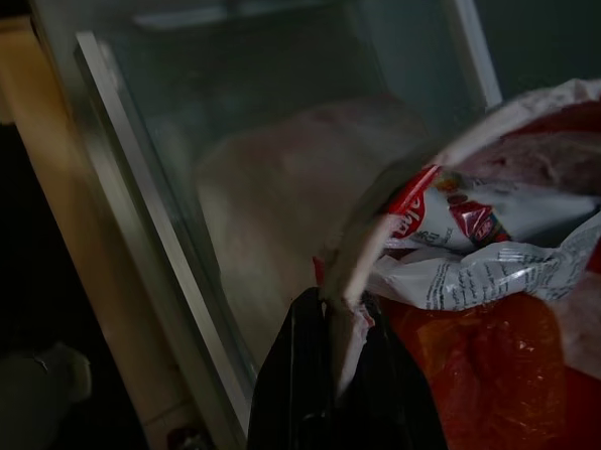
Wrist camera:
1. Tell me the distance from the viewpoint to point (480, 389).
Approx. 12.7 cm.
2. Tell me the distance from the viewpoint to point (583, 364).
Approx. 13.7 cm.
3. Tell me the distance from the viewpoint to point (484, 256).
Approx. 11.4 cm.
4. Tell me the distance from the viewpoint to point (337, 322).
Approx. 7.9 cm.
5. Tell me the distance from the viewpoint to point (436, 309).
Approx. 11.2 cm.
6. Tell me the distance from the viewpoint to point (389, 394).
Approx. 7.0 cm.
